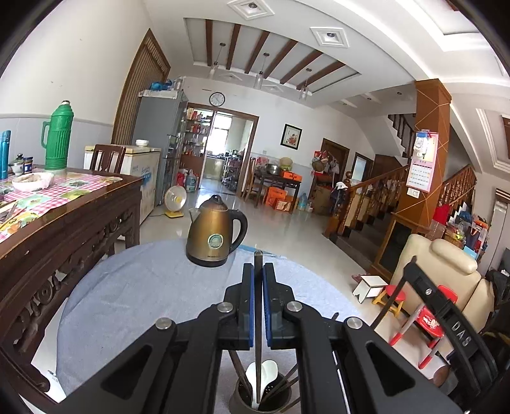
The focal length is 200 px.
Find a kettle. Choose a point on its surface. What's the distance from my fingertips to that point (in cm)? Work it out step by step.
Where the fingertips would meet: pixel (254, 269), depth ≈ 13.1 cm
Kettle: pixel (209, 245), depth ≈ 61.9 cm
Forward = object depth − fingertip depth = 61.9 − 13.1 = 48.8 cm
Right of the fingertips ≈ -14.4 cm
Down from the fingertips ≈ 5.2 cm
Straight-line distance = √(forward² + right² + down²) = √(48.8² + (-14.4)² + 5.2²) = 51.1 cm
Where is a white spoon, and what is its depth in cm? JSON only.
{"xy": [268, 368], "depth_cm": 21.8}
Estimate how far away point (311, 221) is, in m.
4.135
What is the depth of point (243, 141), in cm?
456.6
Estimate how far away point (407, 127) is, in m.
3.713
